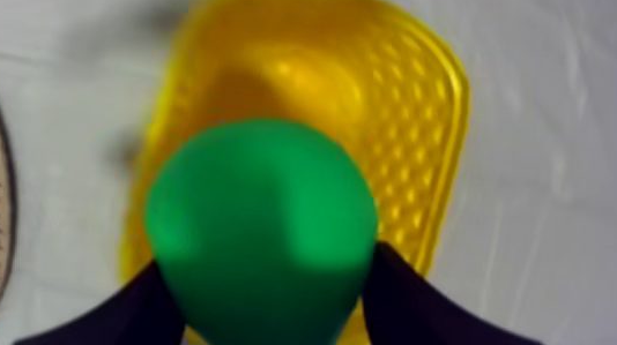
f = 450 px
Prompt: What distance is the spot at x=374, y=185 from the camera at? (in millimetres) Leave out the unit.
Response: 332

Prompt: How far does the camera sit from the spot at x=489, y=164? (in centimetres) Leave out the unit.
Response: 38.6

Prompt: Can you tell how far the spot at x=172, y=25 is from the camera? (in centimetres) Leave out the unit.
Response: 30.7

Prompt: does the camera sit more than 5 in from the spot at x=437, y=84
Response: Yes

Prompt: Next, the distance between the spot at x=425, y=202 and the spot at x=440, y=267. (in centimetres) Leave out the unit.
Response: 12.9

